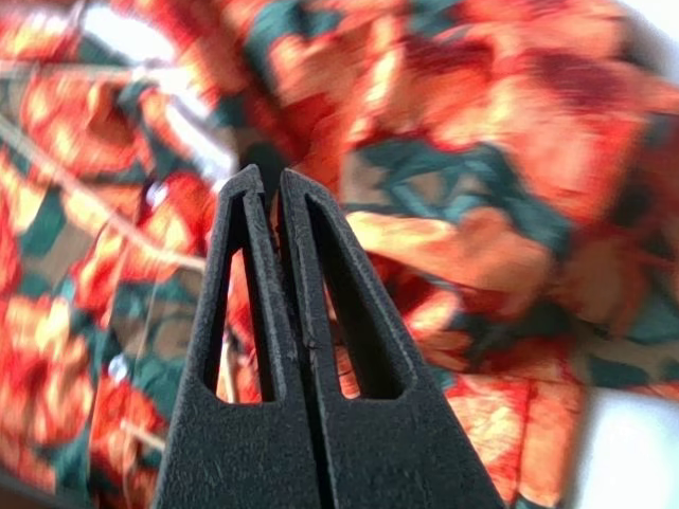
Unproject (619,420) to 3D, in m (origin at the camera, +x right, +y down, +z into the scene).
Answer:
(0.124, 0.075, 0.340)

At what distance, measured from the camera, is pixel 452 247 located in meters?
0.282

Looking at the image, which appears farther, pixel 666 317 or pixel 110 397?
pixel 110 397

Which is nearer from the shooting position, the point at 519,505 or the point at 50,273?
the point at 519,505

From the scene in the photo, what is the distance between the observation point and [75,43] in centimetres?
38.2

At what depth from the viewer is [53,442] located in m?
0.420

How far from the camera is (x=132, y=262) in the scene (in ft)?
1.288

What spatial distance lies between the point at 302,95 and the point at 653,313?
0.185m

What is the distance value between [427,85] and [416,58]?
13 mm

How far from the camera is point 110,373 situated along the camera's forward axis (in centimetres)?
39.3

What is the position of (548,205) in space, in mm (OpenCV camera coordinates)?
(79, -19, 282)

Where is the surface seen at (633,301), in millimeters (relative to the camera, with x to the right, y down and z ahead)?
(128, 20, 333)

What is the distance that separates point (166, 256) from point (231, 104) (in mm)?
118

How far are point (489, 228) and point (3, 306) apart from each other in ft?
1.018

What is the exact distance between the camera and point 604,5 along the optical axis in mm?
338

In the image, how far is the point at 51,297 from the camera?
409mm

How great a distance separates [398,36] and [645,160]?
0.390 feet

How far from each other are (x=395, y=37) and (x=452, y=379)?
0.169m

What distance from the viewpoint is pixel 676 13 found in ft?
1.146

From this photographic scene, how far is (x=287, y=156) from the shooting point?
0.321 meters

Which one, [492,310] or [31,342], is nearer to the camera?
[492,310]
